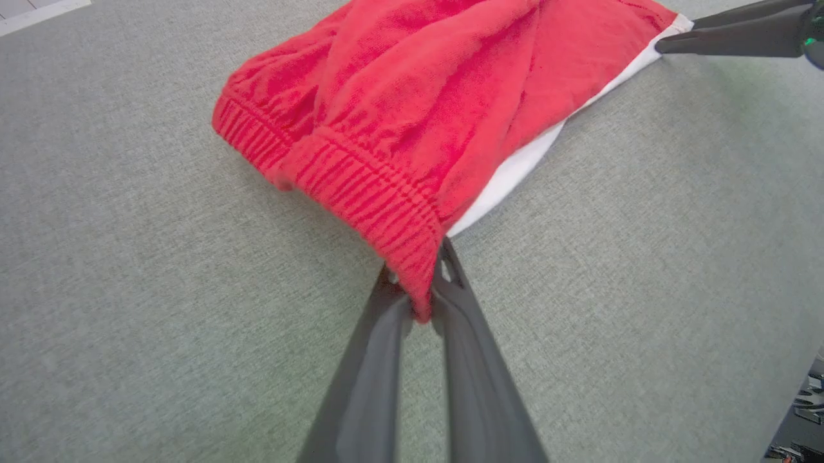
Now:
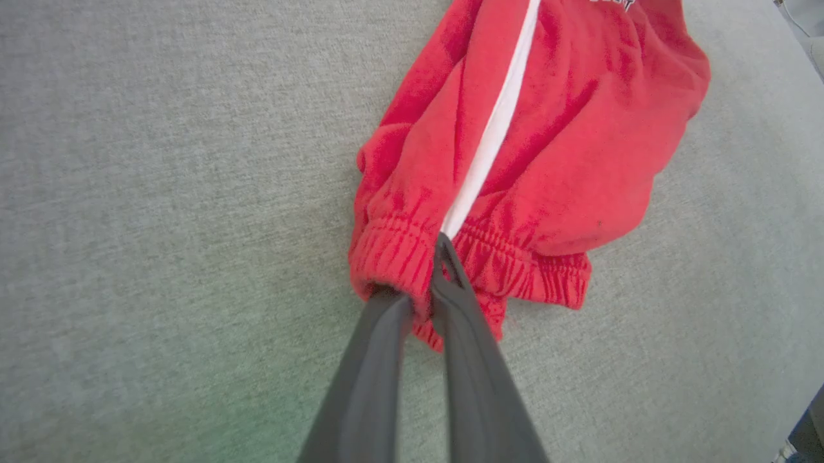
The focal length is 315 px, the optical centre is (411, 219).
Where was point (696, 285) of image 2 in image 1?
[625, 186]
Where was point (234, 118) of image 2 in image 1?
[154, 163]
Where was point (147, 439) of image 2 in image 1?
[118, 419]
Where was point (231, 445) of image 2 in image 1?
[184, 413]
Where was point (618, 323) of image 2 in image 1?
[540, 239]
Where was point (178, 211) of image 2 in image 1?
[120, 241]
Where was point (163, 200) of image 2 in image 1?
[109, 236]
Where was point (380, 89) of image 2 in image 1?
hidden
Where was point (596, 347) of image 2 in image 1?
[520, 266]
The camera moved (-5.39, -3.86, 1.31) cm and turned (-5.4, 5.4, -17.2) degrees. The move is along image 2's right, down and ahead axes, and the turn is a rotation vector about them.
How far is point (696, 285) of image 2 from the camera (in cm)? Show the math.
Same point in image 1: (625, 186)
Lens distortion: too large to triangulate
Depth ≈ 17.2 cm
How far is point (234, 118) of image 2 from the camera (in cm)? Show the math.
Same point in image 1: (154, 163)
Lens distortion: small
Without the rotation = (154, 163) rotated by (5.4, -5.4, 17.2) degrees = (128, 38)
Disparity in x = 128 − 234 = -106 px
Pixels from centre = 128 − 411 = -283 px
Depth = (focal length × move right − pixels from centre × move ahead) ÷ disparity = (315 × (-5.39) − (-283) × 1.31) ÷ (-106) = (-1697.85 − (-370.73)) ÷ (-106) = -1327.12 ÷ (-106) = 12.5 cm
